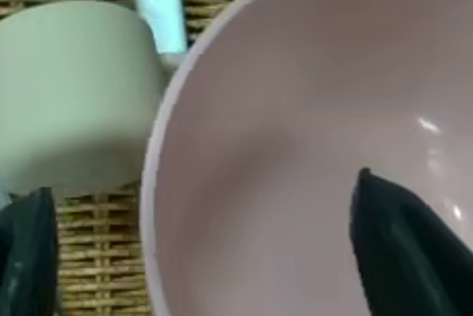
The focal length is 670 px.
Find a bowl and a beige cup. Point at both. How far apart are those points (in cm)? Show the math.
Bowl: at (418, 61), depth ≈ 19.7 cm
Beige cup: at (67, 73), depth ≈ 17.6 cm
Gap across the image ≈ 10.1 cm
Depth gap = 19.7 - 17.6 = 2.1 cm
Distance = √(gap across the image² + depth gap²) = √(10.1² + 2.1²) = 10.3 cm
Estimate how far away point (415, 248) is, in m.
0.11
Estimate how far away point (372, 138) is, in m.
0.21
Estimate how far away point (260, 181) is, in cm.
21.0
